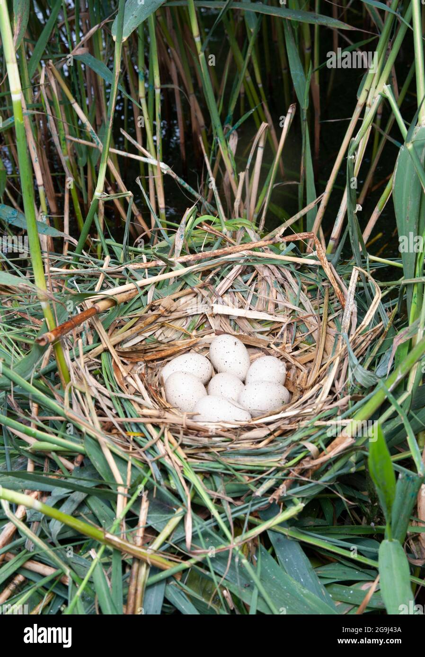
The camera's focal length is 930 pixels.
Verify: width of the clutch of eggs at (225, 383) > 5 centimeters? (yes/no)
Yes.
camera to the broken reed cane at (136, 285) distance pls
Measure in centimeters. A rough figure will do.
About 80 centimeters from the camera.
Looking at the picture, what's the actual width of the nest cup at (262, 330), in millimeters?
192 millimeters
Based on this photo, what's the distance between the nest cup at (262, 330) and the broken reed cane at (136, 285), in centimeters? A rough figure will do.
Close to 13 centimeters.
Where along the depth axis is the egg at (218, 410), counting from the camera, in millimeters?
Roughly 765 millimeters.
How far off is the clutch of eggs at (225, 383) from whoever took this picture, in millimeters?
815 millimeters from the camera.
